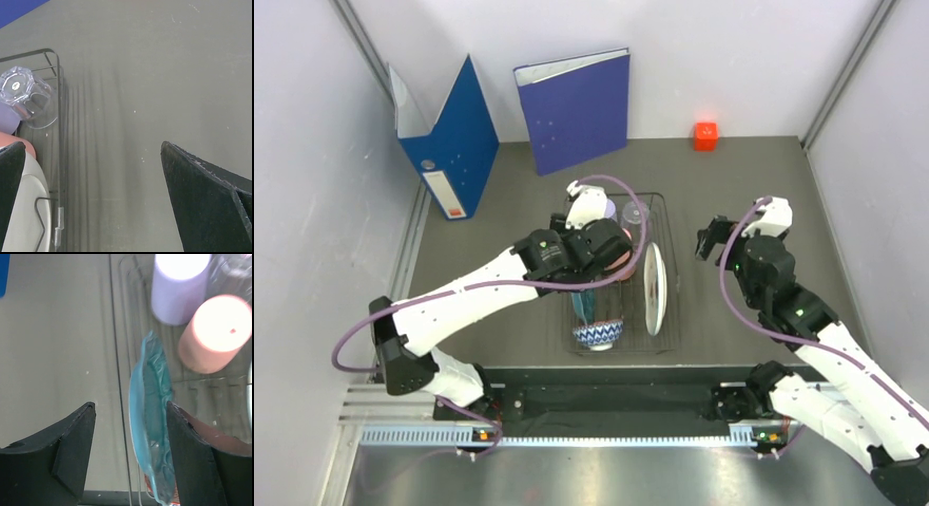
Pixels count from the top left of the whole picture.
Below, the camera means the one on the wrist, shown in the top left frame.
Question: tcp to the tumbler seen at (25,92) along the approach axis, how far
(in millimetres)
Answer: 163 millimetres

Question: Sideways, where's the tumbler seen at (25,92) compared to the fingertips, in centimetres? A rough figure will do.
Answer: left 10 centimetres

